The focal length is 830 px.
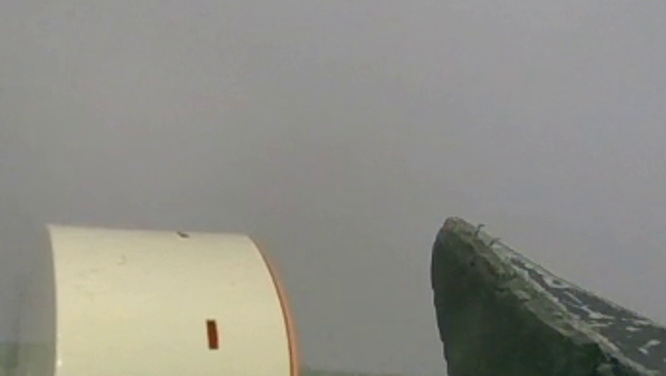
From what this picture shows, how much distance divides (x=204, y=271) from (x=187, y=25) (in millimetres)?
225

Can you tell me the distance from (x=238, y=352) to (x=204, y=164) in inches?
9.96

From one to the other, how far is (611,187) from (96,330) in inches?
24.02

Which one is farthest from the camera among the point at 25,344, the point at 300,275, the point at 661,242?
the point at 661,242

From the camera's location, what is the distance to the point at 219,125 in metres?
0.77

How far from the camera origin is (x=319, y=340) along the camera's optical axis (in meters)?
0.94

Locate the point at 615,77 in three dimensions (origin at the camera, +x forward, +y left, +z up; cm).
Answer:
(86.4, -27.9, 11.2)

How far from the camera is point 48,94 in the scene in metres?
0.71

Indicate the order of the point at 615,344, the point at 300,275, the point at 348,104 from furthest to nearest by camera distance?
the point at 300,275
the point at 348,104
the point at 615,344

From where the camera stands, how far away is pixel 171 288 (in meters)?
0.59

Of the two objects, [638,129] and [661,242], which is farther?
[661,242]

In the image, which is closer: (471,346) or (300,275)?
(471,346)

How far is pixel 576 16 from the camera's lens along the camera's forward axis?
32.00 inches

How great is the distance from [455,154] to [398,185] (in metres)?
0.07

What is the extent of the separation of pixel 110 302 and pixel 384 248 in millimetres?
398

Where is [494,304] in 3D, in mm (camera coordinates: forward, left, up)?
(118, -21, -16)

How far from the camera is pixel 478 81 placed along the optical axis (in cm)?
82.2

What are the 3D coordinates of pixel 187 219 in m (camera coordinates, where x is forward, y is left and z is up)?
(0.814, 0.146, -0.031)

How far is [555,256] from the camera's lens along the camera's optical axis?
0.97 m

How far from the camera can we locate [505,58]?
81.6 cm

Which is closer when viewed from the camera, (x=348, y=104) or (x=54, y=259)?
(x=54, y=259)

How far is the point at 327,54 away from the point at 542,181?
0.29 meters

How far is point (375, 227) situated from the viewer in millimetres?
883
